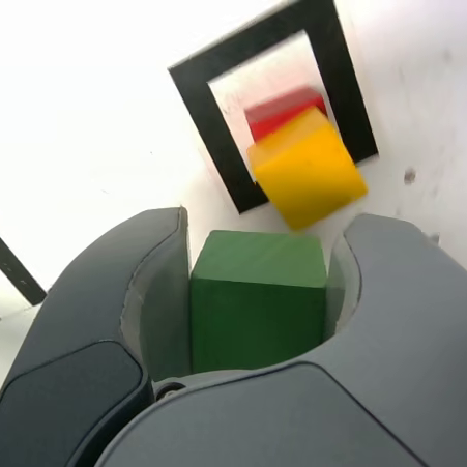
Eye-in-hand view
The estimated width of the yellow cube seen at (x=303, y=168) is 4 centimetres.
